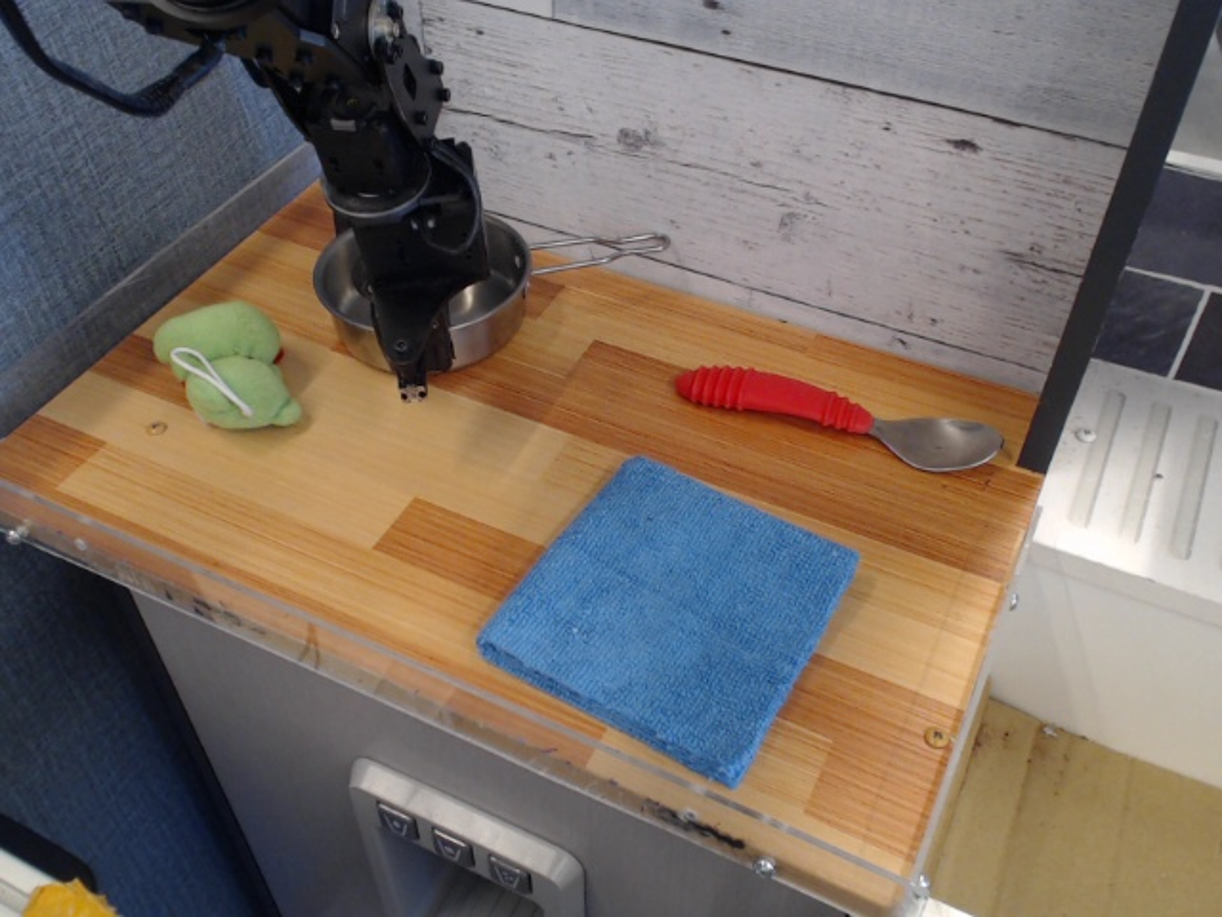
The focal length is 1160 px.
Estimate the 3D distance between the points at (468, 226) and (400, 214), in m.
0.027
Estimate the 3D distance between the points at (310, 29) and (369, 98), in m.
0.068
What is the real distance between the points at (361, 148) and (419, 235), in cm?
4.5
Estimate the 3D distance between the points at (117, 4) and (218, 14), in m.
0.036
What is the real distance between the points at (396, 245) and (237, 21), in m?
0.149
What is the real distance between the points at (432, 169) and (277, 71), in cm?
7.1
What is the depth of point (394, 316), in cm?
44.1
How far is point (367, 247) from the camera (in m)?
0.430
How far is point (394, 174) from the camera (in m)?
0.402
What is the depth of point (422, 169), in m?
0.418
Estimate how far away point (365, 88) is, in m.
0.359
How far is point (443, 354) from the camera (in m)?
0.481
